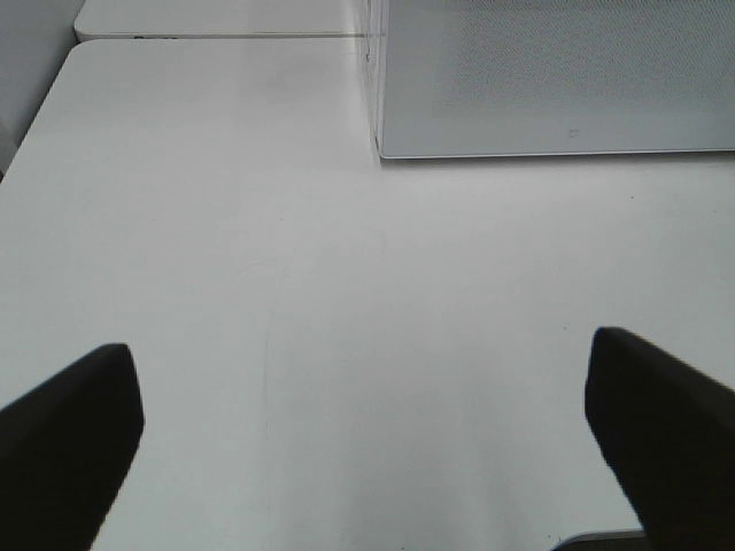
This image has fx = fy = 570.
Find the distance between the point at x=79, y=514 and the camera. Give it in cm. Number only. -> 9.8
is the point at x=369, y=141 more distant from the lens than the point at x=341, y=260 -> Yes
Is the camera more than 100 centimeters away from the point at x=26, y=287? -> No
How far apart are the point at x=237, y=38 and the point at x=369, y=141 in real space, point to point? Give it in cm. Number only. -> 26.4
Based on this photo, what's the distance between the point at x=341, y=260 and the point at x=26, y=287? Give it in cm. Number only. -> 25.2
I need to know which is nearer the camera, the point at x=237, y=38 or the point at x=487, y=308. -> point at x=487, y=308
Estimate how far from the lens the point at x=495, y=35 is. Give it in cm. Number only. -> 45.1
